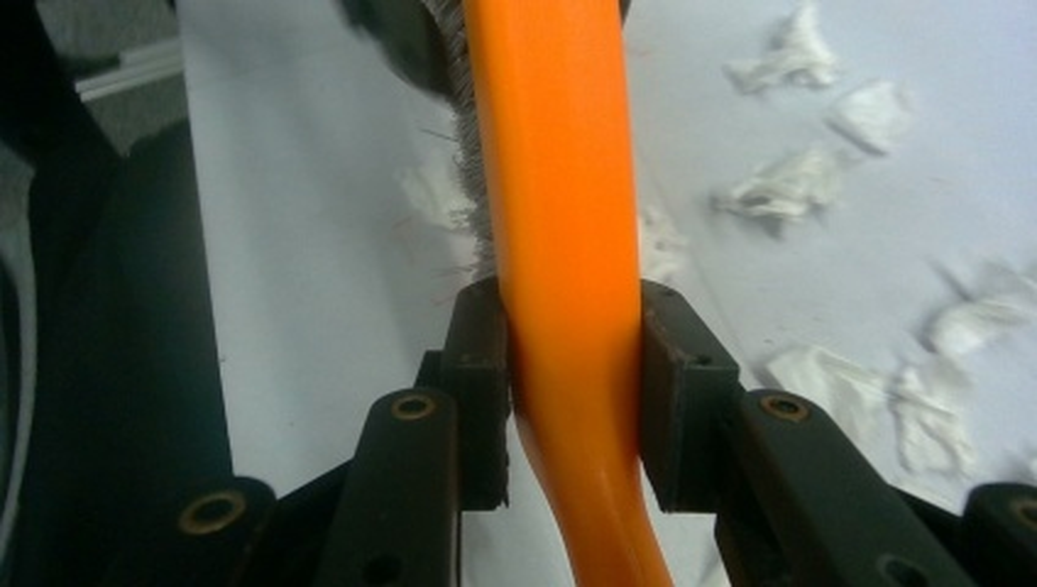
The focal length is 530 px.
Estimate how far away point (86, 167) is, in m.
0.356
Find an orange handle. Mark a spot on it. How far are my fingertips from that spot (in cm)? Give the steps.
Where the fingertips would meet: at (559, 324), depth ≈ 11.2 cm
Orange handle: at (546, 42), depth ≈ 7.7 cm
Ahead = object depth - fingertip depth = 7.7 - 11.2 = -3.5 cm
Right of the fingertips ≈ -0.5 cm
Down from the fingertips ≈ -4.3 cm
Straight-line distance = √(ahead² + right² + down²) = √((-3.5)² + (-0.5)² + (-4.3)²) = 5.6 cm
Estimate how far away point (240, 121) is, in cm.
26.1
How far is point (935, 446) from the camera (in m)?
0.190
